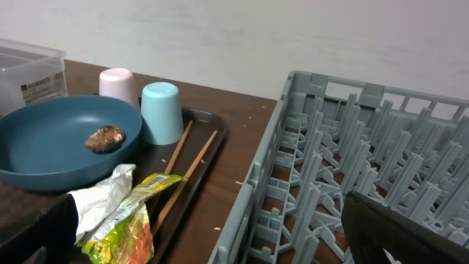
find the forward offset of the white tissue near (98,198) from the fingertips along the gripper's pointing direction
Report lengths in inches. 5.4 in
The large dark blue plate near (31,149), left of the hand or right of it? left
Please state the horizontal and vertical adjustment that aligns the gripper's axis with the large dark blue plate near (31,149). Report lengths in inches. 10.4 in to the left, 4.8 in down
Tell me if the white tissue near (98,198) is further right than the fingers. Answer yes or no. no
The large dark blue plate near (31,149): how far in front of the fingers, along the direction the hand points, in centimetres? 25.1 cm
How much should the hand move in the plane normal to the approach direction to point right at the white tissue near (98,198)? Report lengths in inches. 4.6 in to the left, 4.4 in down
